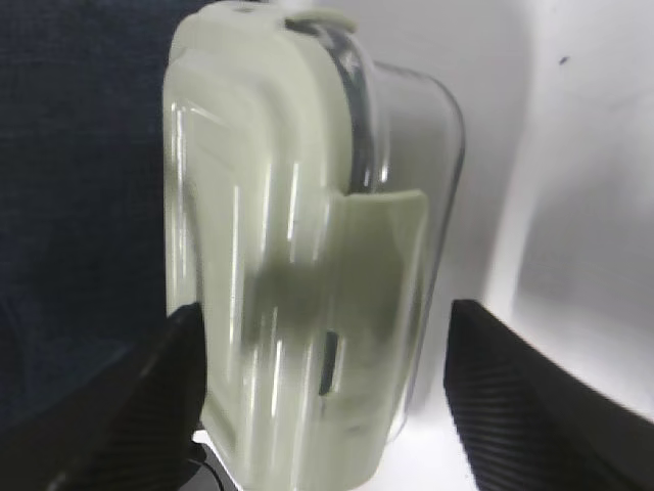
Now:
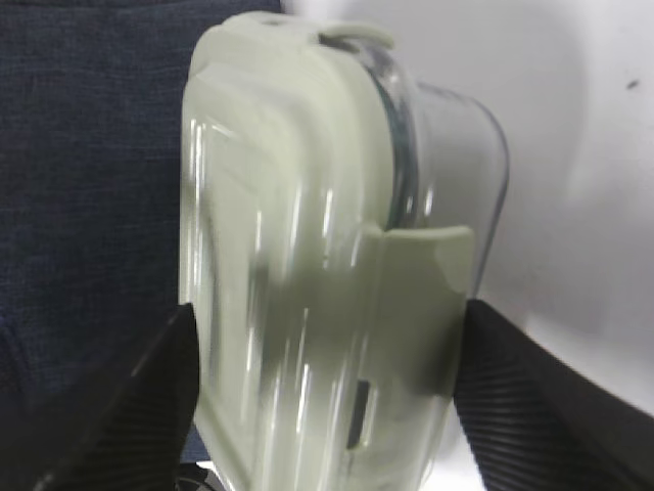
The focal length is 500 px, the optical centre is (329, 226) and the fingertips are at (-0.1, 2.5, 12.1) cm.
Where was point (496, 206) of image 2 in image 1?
[453, 174]
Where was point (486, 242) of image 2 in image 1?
[447, 208]
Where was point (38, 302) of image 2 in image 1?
[32, 281]
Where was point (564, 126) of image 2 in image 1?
[509, 100]
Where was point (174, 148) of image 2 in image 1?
[156, 132]
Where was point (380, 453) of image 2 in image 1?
[350, 397]
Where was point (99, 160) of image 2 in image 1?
[85, 146]
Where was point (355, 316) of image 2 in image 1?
[325, 273]
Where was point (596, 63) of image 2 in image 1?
[534, 43]
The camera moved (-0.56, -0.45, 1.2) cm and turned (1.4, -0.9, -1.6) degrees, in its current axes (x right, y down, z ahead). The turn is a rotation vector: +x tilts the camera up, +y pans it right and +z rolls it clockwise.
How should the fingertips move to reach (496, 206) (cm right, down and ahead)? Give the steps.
Same point in image 1: (453, 174)
Lens distortion: small
With the camera's turn undone = (453, 174) rotated by (-1.4, 0.9, 1.6) degrees = (462, 190)
Shift in x = 462 - 496 = -34 px
Pixels from centre = 462 - 329 = 133 px
Depth = (focal length × move right - pixels from centre × move ahead) / shift = (500 × (-0.56) - 133 × 1.2) / (-34) = (-280 - 159.6) / (-34) = -439.6 / (-34) = 12.9 cm
Right of the camera = (x - centre x) × depth / focal length = (496 - 329) × 12.9 / 500 = 4.3 cm
Down from the camera = (y - centre y) × depth / focal length = (206 - 226) × 12.9 / 500 = -0.5 cm
Offset = (right, down, depth) - fingertips = (4.3, -0.5, 12.9) - (-0.1, 2.5, 12.1) = (4.4, -3.0, 0.8) cm
Between the fingers? no
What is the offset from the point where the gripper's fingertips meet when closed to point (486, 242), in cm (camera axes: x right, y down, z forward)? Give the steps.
Same point in image 1: (447, 208)
Lens distortion: small
With the camera's turn undone = (447, 208) rotated by (-1.4, 0.9, 1.6) degrees = (456, 224)
Shift in x = 456 - 486 = -30 px
Pixels from centre = 456 - 329 = 127 px
Depth = (focal length × move right - pixels from centre × move ahead) / shift = (500 × (-0.56) - 127 × 1.2) / (-30) = (-280 - 152.4) / (-30) = -432.4 / (-30) = 14.4 cm
Right of the camera = (x - centre x) × depth / focal length = (486 - 329) × 14.4 / 500 = 4.5 cm
Down from the camera = (y - centre y) × depth / focal length = (242 - 226) × 14.4 / 500 = 0.5 cm
Offset = (right, down, depth) - fingertips = (4.5, 0.5, 14.4) - (-0.1, 2.5, 12.1) = (4.6, -2.0, 2.3) cm
Between the fingers? no
